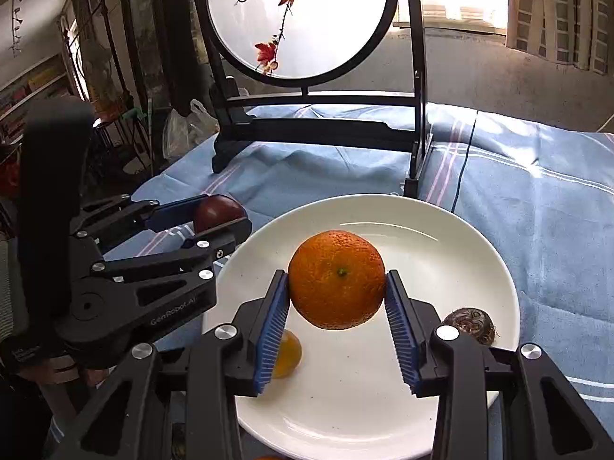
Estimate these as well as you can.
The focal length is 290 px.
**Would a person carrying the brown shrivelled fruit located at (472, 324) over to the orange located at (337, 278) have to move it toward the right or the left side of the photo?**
left

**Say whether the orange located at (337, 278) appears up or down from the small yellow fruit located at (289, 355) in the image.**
up

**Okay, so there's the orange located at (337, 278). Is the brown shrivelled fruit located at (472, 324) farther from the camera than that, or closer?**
farther

